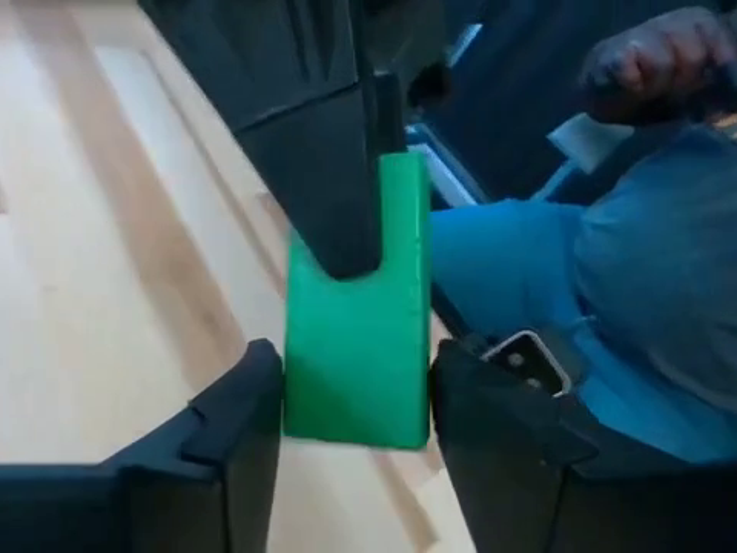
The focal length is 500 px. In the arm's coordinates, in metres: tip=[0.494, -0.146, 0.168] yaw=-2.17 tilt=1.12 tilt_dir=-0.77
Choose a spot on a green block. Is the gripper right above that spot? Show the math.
Green block: at (353, 403)
Going straight down, the gripper lands at: (354, 368)
Error right in the picture ≈ -0.003 m
Error up in the picture ≈ -0.012 m
Picture right, in the arm's axes = (cos(yaw), sin(yaw)) = (cos(-2.17), sin(-2.17)) = (-0.564, -0.826)
Picture up, in the arm's axes = (-sin(yaw), cos(yaw)) = (0.826, -0.564)
Move = error right × picture right + error up × picture up = -0.003 × (-0.564, -0.826) + (-0.012) × (0.826, -0.564) = (-0.008, 0.009) m
Target = tip + move = (0.494, -0.146) + (-0.008, 0.009) = (0.486, -0.137) m
Distance to move = √((-0.008)² + 0.009²) = 0.012 m
Lined up (within 0.02 m)? 0.012 < 0.02, so yes
